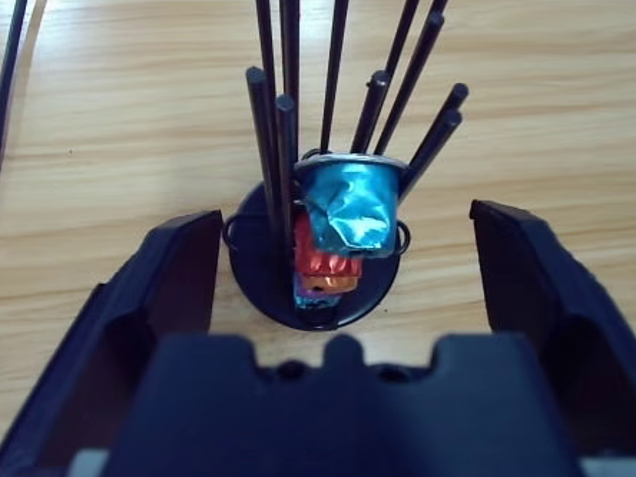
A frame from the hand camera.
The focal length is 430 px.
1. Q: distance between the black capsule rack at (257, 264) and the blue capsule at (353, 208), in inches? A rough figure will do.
7 inches
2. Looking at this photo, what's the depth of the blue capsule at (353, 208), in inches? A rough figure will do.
4 inches
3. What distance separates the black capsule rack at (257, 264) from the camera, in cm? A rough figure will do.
27 centimeters
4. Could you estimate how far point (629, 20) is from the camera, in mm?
355 millimeters
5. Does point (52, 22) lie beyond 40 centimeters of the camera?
no
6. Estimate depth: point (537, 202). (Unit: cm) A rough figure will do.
30 centimeters
